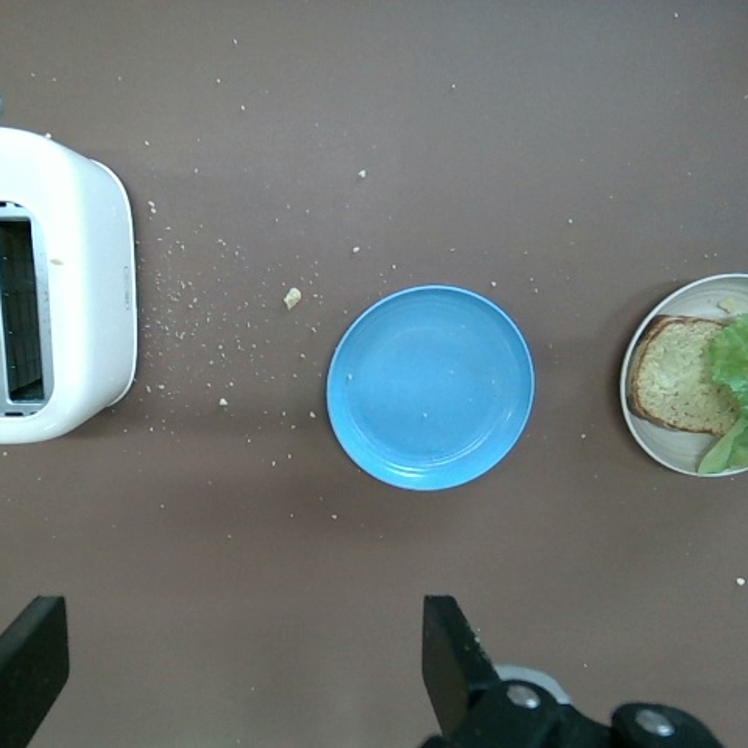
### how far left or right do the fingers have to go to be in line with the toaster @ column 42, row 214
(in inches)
Probably 6.1 in to the left.

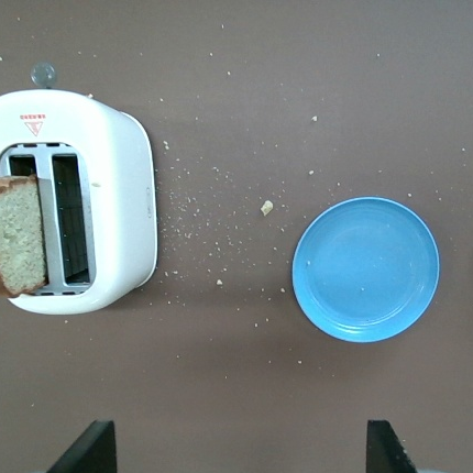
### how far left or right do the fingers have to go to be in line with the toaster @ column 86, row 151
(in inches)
Probably 6.5 in to the left.

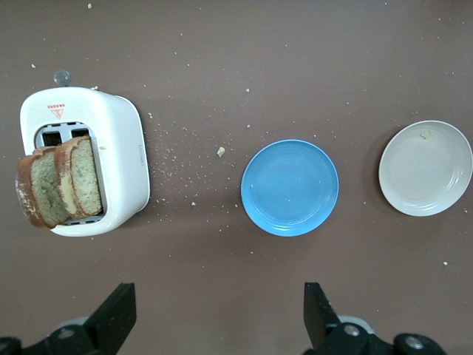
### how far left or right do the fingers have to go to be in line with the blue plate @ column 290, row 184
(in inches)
Probably 4.5 in to the right.

